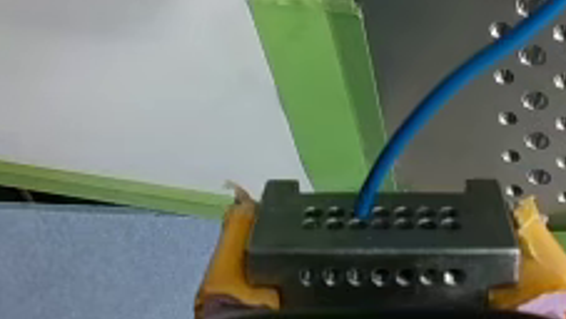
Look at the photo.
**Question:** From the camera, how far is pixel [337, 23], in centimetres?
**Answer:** It's about 26.5 centimetres away.

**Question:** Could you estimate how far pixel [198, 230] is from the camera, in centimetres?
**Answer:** It's 43.4 centimetres away.

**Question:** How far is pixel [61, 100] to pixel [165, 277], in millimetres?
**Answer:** It's about 133 millimetres.

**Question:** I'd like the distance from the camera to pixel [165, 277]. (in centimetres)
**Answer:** It's about 46.4 centimetres away.

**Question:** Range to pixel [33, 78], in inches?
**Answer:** It's about 15.0 inches away.

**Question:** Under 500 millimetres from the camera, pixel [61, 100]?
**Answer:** Yes.

